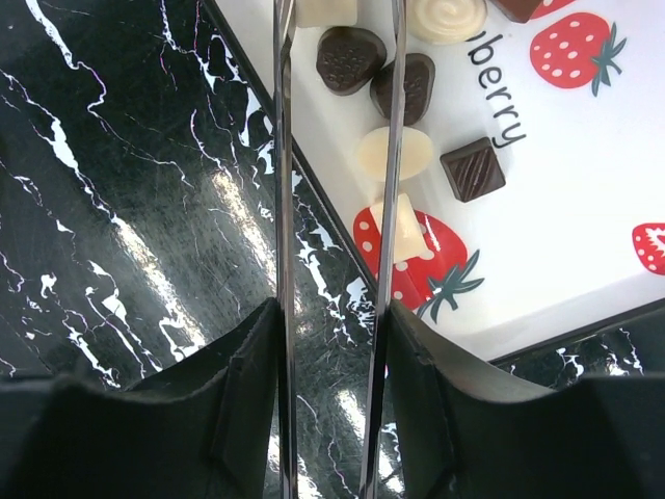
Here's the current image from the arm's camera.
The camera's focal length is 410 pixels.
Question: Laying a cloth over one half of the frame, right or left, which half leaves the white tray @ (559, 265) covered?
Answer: Right.

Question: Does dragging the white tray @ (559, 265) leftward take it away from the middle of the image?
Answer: No.

